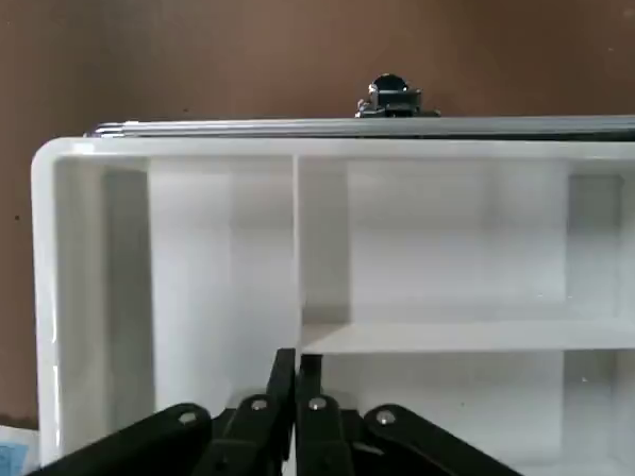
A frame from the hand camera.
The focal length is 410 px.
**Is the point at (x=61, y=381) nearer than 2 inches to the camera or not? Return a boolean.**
False

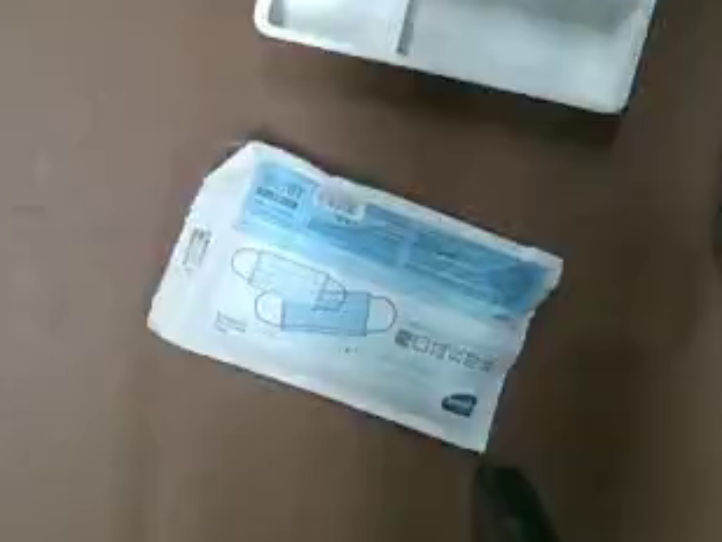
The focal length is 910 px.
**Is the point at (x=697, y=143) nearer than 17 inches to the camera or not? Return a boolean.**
False

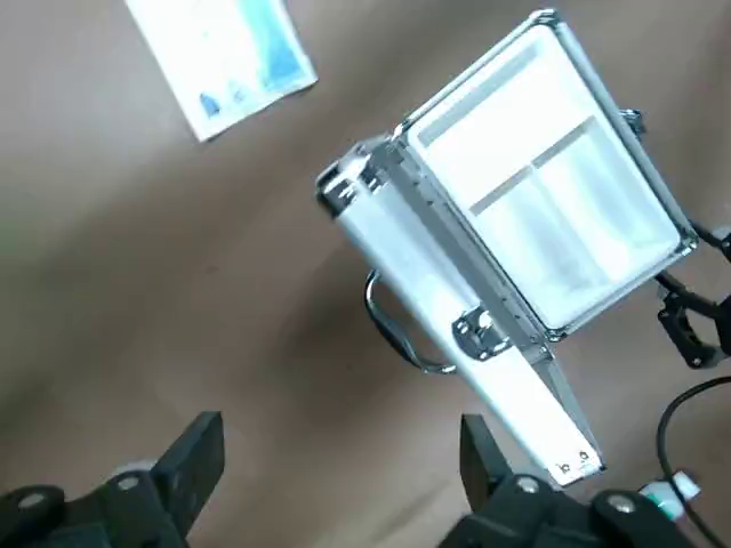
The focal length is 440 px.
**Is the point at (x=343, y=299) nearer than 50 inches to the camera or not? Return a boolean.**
True

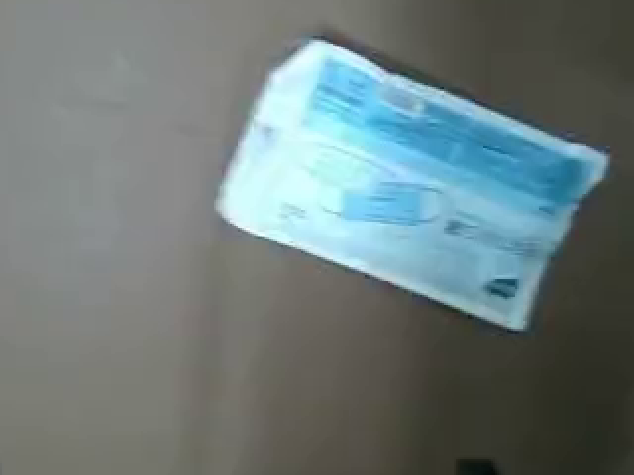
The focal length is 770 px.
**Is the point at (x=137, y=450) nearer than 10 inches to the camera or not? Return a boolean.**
False

